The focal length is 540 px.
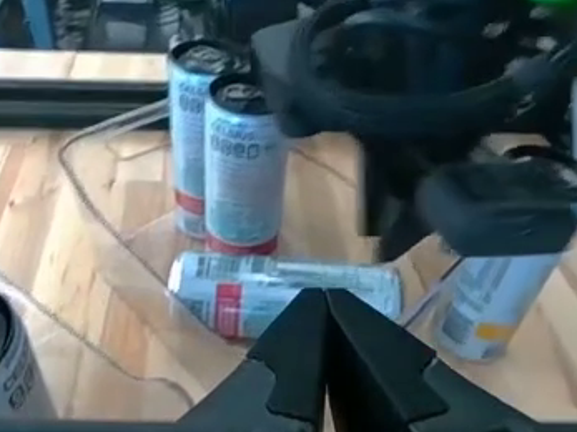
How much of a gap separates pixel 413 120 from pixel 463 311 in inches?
8.24

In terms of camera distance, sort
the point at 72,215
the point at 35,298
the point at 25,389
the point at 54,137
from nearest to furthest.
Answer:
the point at 25,389
the point at 35,298
the point at 72,215
the point at 54,137

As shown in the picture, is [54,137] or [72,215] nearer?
[72,215]

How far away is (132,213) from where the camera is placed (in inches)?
18.97

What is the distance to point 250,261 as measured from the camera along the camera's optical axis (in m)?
0.365

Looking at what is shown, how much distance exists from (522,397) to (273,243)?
0.209m

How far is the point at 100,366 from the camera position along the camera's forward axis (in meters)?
0.364

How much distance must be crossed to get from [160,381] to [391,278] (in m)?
0.172

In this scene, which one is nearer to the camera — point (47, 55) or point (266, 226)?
point (266, 226)

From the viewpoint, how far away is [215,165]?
0.349 m

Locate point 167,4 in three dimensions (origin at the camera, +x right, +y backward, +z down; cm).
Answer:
(-56.1, -247.7, -97.8)

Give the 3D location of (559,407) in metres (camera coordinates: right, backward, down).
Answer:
(0.189, -0.374, 0.134)

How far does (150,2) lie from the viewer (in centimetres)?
237.9

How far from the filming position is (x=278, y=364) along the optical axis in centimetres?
7.1

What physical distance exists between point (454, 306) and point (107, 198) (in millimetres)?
316

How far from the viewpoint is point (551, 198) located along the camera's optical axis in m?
0.194

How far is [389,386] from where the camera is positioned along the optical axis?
6.6cm

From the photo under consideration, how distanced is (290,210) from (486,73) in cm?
30.7

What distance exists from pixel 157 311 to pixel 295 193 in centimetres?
18.7

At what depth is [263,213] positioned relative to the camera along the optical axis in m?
0.383

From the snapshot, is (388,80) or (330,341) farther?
(388,80)

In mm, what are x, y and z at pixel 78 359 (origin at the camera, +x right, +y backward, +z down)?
(-144, -366, 99)

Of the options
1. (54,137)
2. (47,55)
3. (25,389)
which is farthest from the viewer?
(47,55)
